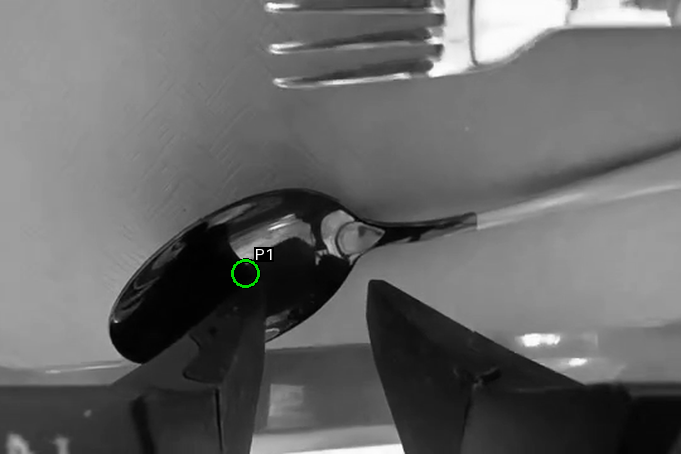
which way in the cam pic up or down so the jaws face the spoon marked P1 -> up
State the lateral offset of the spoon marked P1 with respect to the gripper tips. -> left 0.8 inches
